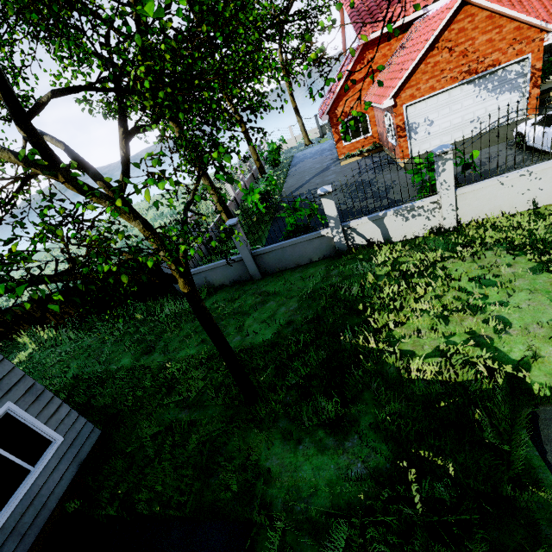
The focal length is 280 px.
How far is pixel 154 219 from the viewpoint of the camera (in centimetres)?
2964

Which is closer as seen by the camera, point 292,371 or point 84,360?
point 292,371

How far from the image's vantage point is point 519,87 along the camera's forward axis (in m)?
12.5

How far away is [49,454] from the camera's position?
18.2ft

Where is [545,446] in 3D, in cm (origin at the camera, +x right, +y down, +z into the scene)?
(372, 235, 380)

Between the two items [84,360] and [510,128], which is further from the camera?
[510,128]

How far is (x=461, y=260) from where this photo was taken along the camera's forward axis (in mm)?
6961

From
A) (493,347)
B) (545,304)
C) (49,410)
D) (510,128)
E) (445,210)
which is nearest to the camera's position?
(493,347)

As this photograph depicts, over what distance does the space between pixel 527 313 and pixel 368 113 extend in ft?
58.7

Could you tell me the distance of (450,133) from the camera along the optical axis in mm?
13781

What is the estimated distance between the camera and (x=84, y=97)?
20.6 feet

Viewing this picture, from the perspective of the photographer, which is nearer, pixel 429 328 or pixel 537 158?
pixel 429 328

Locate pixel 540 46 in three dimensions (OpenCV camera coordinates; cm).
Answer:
(1110, -965, 1159)

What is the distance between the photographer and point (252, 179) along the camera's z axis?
24.2 m

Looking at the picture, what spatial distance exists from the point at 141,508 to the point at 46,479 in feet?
6.66

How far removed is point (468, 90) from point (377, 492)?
16425 mm

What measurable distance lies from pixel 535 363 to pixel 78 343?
14458 mm

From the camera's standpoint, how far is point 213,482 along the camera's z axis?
196 inches

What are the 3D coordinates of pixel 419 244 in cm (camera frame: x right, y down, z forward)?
(428, -94, 823)

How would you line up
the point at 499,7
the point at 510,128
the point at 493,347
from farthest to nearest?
the point at 510,128 → the point at 499,7 → the point at 493,347

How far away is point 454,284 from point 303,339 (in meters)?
3.78

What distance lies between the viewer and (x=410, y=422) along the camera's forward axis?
4457mm

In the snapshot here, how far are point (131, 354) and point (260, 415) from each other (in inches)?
232
